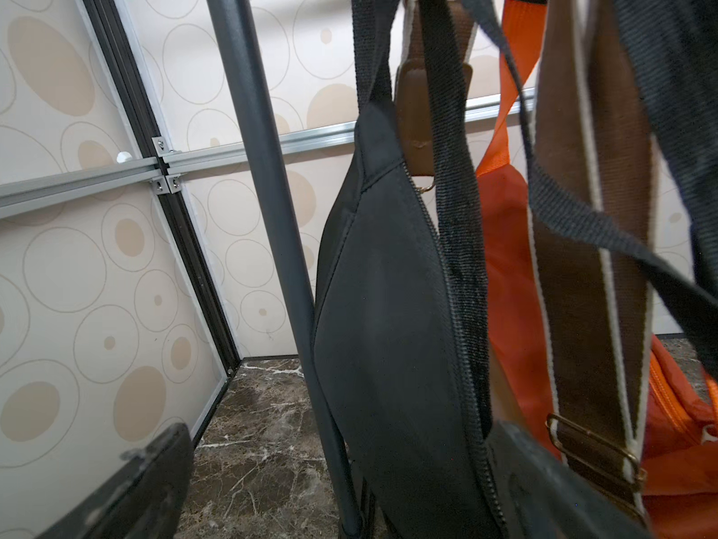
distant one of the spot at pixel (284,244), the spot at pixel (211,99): spot at pixel (211,99)
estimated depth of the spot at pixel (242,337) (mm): 697
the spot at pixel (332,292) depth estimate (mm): 180
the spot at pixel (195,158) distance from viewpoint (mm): 516
